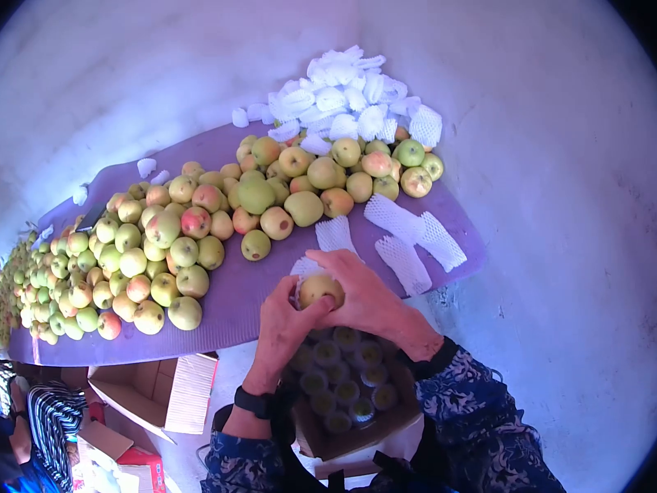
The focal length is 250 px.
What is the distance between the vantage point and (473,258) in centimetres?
46.2

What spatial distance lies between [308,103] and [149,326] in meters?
0.635

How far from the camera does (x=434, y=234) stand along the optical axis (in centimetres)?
46.3

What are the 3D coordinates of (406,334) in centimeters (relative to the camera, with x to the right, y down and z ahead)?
(9.3, 10.3, 27.7)

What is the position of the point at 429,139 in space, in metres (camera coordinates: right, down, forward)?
(0.228, -0.241, 0.502)

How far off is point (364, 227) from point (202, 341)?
38.8cm

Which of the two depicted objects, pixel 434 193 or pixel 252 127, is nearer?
pixel 434 193

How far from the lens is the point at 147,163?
0.698m

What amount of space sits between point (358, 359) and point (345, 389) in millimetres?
99

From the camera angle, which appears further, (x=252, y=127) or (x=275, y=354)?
(x=252, y=127)

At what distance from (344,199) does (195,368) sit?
58.9 cm

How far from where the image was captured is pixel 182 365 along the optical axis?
21.33 inches

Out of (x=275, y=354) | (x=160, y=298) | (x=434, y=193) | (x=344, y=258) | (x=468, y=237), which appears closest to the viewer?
(x=275, y=354)

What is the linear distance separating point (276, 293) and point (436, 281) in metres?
0.315

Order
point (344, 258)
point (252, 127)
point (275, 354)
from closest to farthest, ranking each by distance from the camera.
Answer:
point (275, 354) → point (344, 258) → point (252, 127)

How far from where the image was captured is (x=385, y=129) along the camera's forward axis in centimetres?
53.4

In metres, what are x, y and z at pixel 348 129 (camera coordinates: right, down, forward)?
(0.049, -0.269, 0.541)

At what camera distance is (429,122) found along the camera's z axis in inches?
19.18

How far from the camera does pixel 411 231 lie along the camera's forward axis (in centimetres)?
46.6

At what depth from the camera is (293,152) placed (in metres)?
0.509

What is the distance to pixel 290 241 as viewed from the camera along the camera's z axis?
49.8cm

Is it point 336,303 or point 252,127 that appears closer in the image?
point 336,303

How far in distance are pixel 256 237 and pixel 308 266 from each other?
12.2 cm
